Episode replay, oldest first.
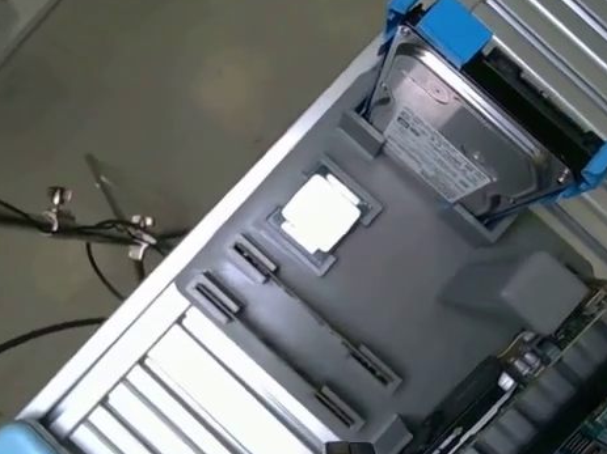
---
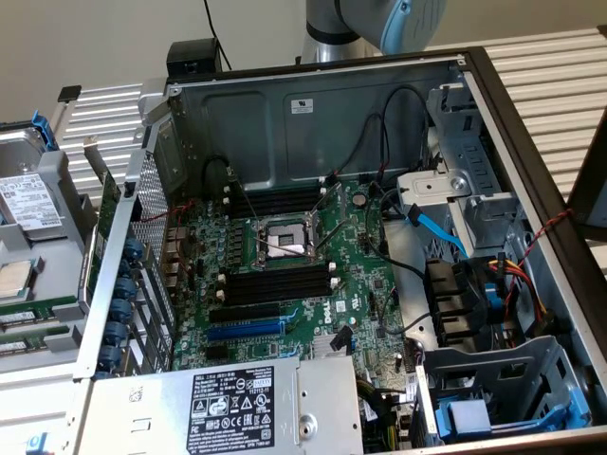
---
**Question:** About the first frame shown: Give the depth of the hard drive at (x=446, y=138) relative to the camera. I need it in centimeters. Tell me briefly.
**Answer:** Maybe 26.4cm.

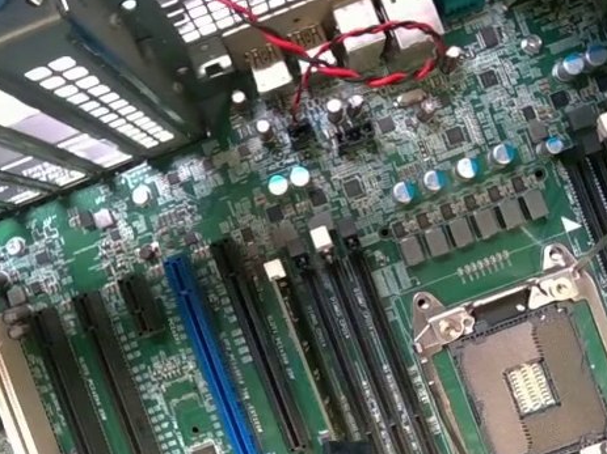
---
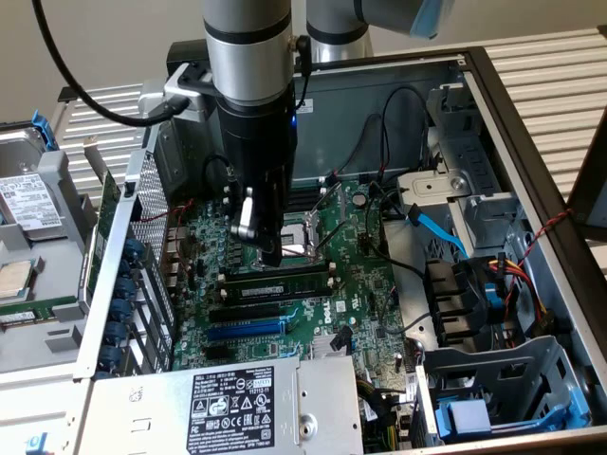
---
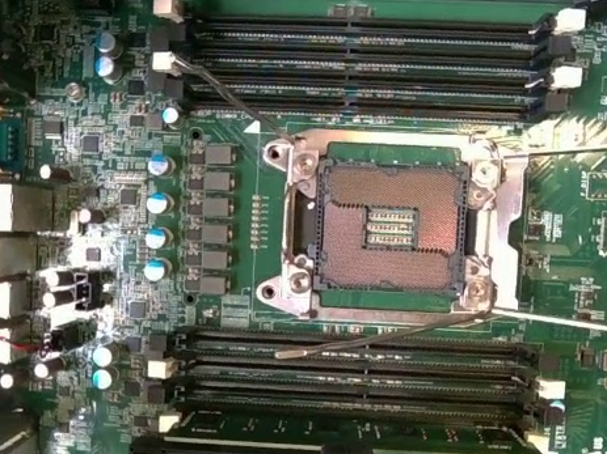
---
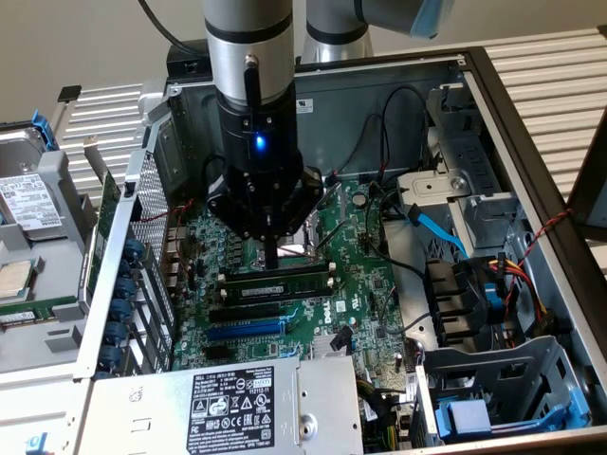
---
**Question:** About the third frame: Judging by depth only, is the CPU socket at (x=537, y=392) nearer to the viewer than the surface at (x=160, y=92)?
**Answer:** no

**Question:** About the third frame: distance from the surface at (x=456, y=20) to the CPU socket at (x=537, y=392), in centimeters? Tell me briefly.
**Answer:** Best guess: 15.5cm.

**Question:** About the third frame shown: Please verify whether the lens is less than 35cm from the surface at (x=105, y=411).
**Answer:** yes

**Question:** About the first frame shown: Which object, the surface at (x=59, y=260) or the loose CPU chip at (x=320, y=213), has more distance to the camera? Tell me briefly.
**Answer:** Probably the surface at (x=59, y=260).

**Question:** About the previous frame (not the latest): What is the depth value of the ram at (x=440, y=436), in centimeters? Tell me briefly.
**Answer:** Roughly 18.7cm from the viewpoint.

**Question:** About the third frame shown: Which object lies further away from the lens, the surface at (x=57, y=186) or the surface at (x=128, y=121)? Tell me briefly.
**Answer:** The surface at (x=57, y=186), it's more distant.

